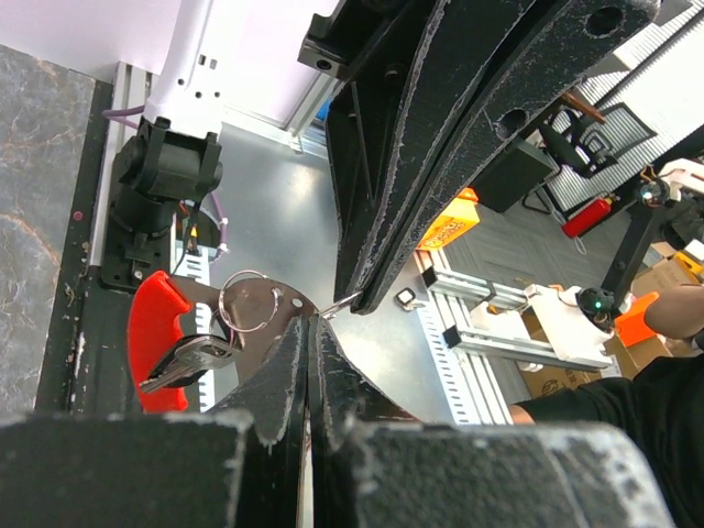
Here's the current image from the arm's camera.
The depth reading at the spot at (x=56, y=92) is 571 millimeters.
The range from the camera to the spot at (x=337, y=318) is 629 millimeters.
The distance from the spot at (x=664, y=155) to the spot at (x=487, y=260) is 1929 millimeters.
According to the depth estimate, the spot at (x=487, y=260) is 2803 millimeters from the camera.
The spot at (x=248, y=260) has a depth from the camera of 594 millimeters.
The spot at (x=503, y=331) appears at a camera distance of 835 millimeters.
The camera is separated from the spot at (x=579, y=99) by 3184 millimeters.
